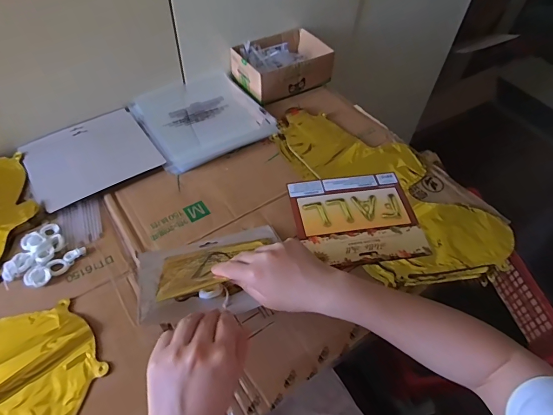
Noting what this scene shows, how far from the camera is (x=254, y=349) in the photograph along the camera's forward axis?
0.462 m

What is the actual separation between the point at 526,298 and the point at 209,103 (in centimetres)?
86.4

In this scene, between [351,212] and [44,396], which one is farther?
[351,212]

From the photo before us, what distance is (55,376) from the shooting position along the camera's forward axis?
1.397 ft

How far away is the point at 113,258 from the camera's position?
530mm

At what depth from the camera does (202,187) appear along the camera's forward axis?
24.40 inches

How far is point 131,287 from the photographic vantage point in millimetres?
503

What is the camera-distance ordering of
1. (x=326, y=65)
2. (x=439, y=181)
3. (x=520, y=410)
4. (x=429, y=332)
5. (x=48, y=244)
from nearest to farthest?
(x=520, y=410) < (x=429, y=332) < (x=48, y=244) < (x=439, y=181) < (x=326, y=65)

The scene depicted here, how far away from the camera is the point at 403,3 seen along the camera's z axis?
1.163m

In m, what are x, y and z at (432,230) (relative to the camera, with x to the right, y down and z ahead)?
(0.252, 0.036, 0.602)

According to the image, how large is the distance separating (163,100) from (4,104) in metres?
0.272

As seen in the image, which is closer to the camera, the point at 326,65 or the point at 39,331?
the point at 39,331

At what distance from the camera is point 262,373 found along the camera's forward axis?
45.0 cm

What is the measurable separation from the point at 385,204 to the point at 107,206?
453 millimetres

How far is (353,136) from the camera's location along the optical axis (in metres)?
0.703

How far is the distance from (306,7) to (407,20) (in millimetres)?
519

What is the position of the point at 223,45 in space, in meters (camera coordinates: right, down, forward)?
(-0.120, -0.365, 0.833)

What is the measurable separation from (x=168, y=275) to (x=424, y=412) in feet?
3.666

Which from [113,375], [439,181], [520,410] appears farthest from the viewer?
[439,181]

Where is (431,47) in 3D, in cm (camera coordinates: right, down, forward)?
(52.8, -54.5, 127.1)

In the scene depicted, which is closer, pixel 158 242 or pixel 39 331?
pixel 39 331

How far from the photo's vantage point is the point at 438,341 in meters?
0.378

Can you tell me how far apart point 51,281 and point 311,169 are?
43.3 cm
